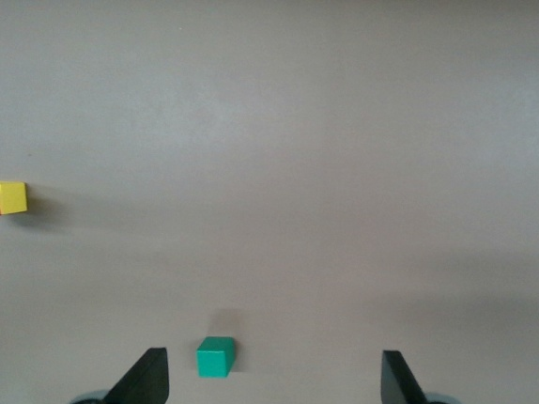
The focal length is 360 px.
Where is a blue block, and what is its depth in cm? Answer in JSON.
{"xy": [216, 352], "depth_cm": 59.5}
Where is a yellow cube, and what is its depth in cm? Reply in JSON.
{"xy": [13, 196], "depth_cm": 59.8}
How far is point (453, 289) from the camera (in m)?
0.591
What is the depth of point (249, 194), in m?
0.590
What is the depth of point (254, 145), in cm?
57.6
